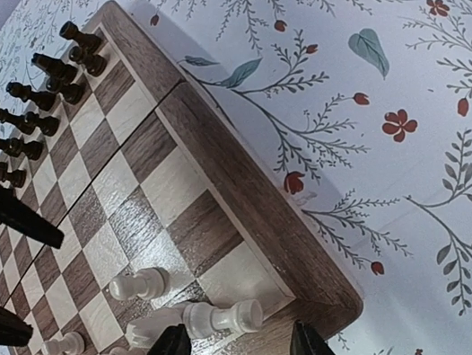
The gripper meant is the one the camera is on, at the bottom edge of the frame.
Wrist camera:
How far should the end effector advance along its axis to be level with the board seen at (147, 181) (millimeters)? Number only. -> 80
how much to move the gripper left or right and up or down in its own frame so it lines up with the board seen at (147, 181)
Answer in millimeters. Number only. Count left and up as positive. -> (+46, +20)
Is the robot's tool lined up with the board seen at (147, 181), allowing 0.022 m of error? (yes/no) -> No
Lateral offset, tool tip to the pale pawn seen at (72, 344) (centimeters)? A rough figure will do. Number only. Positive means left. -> +10
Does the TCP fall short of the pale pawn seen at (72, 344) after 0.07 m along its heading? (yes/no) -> No
